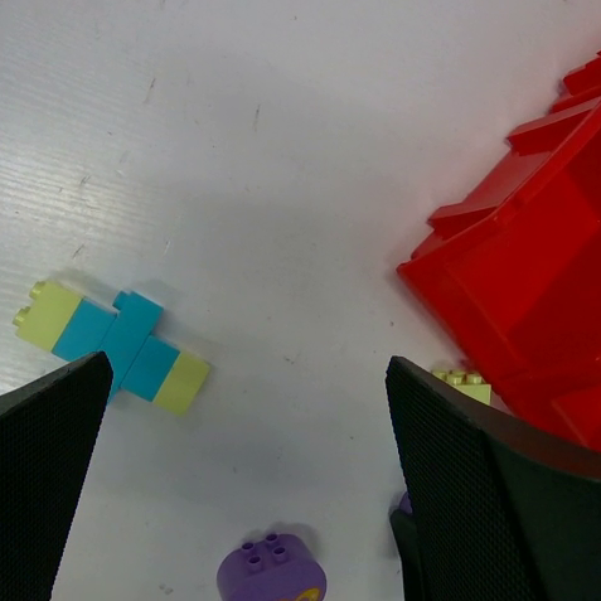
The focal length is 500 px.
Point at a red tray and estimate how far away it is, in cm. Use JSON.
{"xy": [570, 276], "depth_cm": 36.3}
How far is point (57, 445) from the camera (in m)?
0.114
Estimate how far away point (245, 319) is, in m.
0.307
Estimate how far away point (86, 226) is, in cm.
27.9
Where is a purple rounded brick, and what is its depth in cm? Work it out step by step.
Pixel: (271, 572)
Edge pixels: (219, 567), (321, 567)
Size in the image = 321 - 219 = 102 px
Physical size ≈ 6.3 cm
Distance from the camera = focal length × physical size / size in the image = 500 × 6.3 / 102 = 30.9 cm
